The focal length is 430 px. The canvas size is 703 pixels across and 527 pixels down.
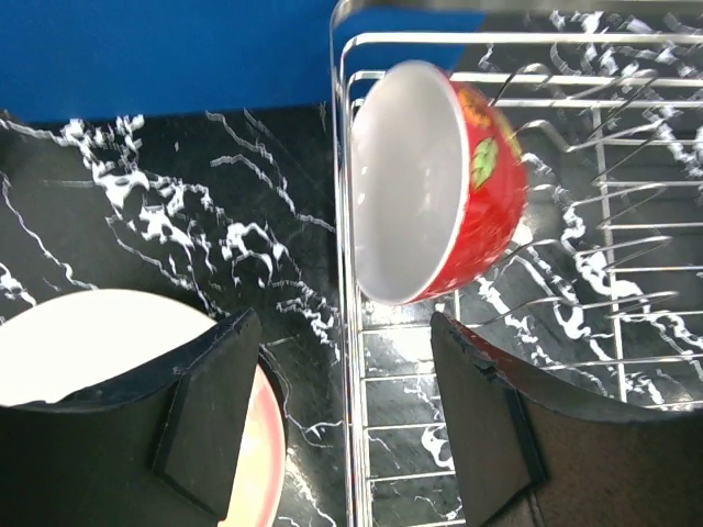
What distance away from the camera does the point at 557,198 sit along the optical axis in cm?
31.2

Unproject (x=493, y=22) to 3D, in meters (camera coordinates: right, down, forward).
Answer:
(0.106, -0.184, 0.319)

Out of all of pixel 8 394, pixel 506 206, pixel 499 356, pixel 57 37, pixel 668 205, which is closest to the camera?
pixel 499 356

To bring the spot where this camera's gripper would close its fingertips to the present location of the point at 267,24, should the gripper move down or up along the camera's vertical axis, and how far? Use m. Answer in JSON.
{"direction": "up", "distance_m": 0.139}

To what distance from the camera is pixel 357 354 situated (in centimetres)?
27.7

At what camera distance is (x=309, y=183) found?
0.29 m

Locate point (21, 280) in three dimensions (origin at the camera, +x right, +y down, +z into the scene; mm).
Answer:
(-212, 8, 270)

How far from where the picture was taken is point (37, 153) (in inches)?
10.91

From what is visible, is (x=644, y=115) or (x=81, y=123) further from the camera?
(x=644, y=115)

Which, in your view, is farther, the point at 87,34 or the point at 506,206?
the point at 87,34

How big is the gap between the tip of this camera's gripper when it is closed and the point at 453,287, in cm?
6.7

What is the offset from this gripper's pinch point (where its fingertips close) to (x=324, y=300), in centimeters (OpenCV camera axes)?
(-1.7, 0.3, 13.9)

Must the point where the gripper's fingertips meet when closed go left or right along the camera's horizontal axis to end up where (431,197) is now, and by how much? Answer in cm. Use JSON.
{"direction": "right", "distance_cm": 3.4}

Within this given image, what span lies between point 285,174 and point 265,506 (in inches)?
8.49

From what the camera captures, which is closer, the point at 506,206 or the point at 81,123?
the point at 506,206

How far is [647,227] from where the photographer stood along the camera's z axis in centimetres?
31.9

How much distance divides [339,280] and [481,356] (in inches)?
7.33

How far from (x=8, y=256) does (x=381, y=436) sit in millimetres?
268

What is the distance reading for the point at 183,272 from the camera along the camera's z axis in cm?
28.1

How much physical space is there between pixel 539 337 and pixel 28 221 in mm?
353

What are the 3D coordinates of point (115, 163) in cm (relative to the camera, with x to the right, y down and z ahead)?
(-15.7, -6.9, 28.2)

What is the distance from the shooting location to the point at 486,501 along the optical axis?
9.4 centimetres

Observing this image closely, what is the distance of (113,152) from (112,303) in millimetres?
102

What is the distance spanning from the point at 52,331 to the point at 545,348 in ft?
1.07

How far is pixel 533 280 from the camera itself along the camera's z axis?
1.003 feet

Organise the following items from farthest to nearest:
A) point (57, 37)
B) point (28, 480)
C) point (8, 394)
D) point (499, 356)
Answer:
point (8, 394), point (57, 37), point (499, 356), point (28, 480)

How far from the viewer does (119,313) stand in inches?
10.39
